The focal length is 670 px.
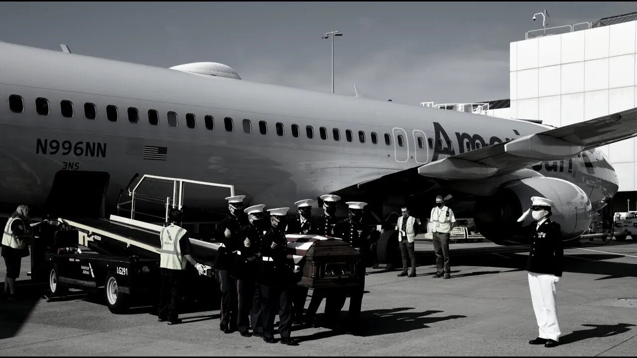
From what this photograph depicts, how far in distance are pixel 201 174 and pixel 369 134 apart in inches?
214

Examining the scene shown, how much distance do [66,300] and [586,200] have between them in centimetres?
1222

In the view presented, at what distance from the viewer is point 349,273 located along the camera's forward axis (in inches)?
333

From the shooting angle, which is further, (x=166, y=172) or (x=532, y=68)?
(x=532, y=68)

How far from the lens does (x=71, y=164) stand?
12.1m

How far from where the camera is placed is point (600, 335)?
8094 mm

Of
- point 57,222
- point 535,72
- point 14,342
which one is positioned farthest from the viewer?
point 535,72

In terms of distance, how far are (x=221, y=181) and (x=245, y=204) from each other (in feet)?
3.27

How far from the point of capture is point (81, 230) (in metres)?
12.1

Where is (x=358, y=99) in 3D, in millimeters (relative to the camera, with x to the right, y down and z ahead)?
(1092, -2177, 18188)

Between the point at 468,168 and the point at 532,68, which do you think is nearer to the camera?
the point at 468,168

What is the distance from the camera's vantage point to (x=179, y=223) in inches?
377

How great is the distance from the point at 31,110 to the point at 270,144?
532 cm

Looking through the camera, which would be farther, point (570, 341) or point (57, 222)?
point (57, 222)

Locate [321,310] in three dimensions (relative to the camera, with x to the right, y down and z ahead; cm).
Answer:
(5, 206, 1046)

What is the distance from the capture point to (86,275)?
10.8 metres

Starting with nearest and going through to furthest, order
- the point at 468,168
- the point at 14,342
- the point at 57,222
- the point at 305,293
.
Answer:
the point at 14,342 < the point at 305,293 < the point at 57,222 < the point at 468,168

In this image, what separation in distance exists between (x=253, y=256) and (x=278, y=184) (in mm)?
7092

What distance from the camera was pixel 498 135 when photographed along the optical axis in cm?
2098

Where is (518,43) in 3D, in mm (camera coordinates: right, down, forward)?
(15615, -10637, 52156)

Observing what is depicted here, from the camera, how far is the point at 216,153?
14.1 m

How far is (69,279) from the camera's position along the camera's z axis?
36.4 feet

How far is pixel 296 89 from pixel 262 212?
866 centimetres
